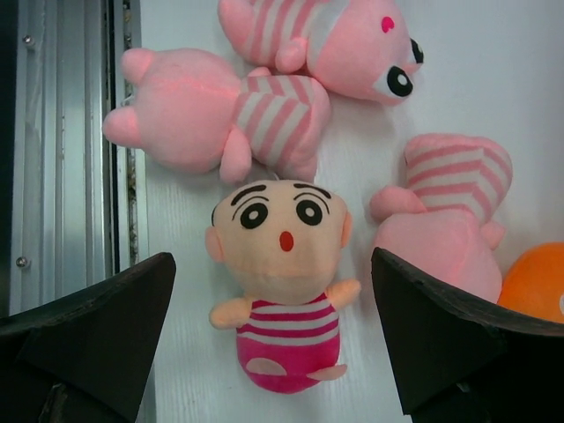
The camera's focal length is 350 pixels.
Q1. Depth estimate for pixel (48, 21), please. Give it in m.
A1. 0.382 m.

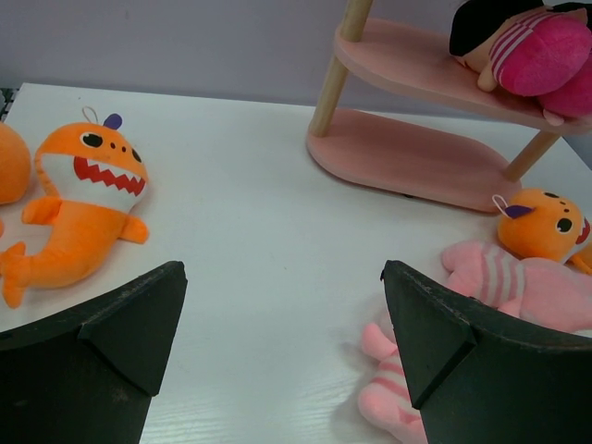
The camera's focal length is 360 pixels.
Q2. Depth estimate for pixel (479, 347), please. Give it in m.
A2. 0.073 m.

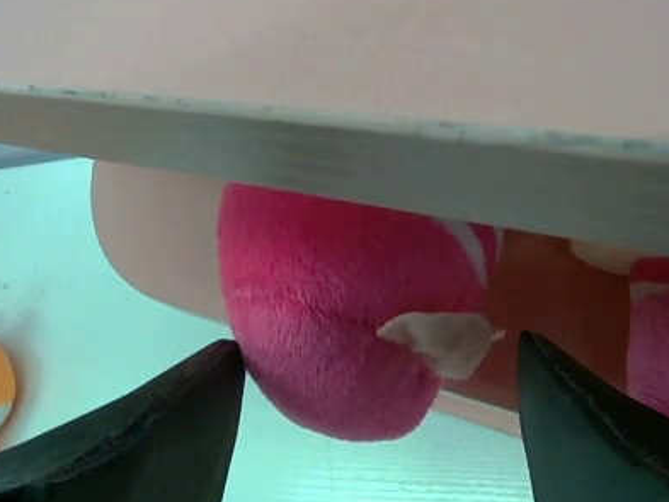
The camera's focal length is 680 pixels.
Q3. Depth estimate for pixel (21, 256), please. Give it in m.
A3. 0.666 m.

